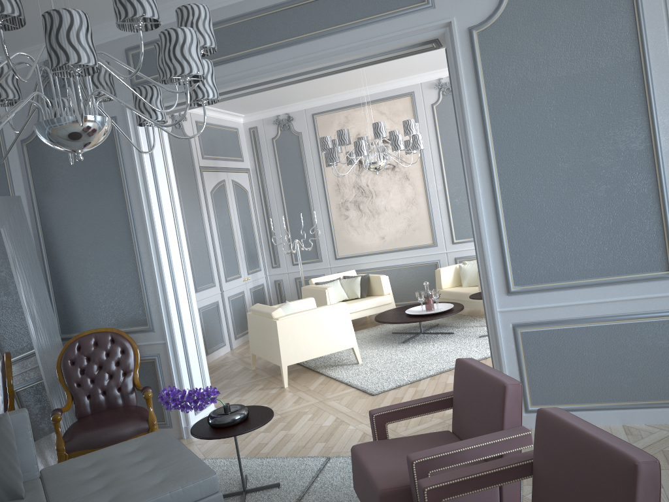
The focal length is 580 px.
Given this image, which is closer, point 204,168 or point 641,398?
point 641,398

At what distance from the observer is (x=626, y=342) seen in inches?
117

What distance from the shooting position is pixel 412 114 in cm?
681

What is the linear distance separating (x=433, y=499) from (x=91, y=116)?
5.17 feet

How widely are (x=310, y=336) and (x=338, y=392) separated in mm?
633

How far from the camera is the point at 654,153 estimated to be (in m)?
2.85

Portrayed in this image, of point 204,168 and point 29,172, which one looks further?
point 204,168

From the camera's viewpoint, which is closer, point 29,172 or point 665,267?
point 665,267

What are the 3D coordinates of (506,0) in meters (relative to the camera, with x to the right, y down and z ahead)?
(0.89, -1.24, 2.99)

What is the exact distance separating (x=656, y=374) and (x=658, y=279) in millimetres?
491

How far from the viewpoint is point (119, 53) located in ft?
12.3

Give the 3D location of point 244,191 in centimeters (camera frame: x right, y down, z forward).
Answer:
(-113, -63, 731)

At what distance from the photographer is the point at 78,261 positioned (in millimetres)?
4013

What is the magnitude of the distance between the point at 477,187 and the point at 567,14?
3.17 ft

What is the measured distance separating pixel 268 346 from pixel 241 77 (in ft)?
7.74

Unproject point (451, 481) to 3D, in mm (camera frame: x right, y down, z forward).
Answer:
(357, 736, 1773)

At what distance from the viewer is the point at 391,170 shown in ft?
22.8

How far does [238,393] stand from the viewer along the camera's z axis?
4724mm

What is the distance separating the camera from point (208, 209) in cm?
640

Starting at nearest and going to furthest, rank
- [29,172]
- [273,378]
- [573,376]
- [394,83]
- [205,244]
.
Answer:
[573,376]
[29,172]
[273,378]
[205,244]
[394,83]

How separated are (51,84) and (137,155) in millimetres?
1919

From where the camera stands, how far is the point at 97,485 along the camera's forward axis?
2423mm

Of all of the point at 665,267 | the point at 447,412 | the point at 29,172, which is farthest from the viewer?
the point at 29,172
